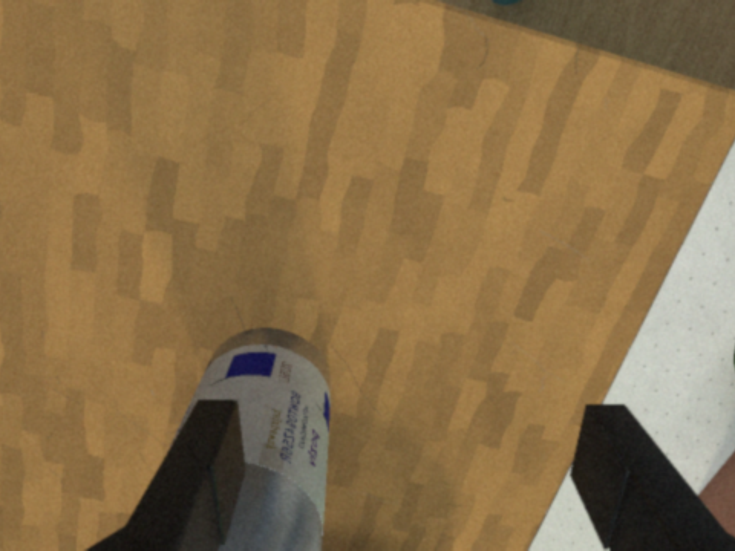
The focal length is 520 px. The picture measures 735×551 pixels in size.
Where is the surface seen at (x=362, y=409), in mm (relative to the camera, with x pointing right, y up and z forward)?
(-3, -65, 252)

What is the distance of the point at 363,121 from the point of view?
0.200 m

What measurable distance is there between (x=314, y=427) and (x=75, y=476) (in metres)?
0.154

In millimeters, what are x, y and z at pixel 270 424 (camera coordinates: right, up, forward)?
(-33, -50, 175)

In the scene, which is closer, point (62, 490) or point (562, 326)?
point (562, 326)

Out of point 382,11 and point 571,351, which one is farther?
point 571,351

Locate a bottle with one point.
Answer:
(274, 436)

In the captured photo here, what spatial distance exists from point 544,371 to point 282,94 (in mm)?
170

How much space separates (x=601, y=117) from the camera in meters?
0.202

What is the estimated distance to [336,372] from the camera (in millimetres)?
244

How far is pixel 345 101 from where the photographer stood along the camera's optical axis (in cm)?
19.7

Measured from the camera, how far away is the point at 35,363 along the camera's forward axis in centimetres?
23.7

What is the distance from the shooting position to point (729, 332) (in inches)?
9.46

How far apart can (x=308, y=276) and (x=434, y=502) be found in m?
0.146

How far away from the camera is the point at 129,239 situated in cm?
21.6

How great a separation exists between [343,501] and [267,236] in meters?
0.151

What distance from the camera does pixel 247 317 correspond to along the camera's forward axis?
9.10 inches
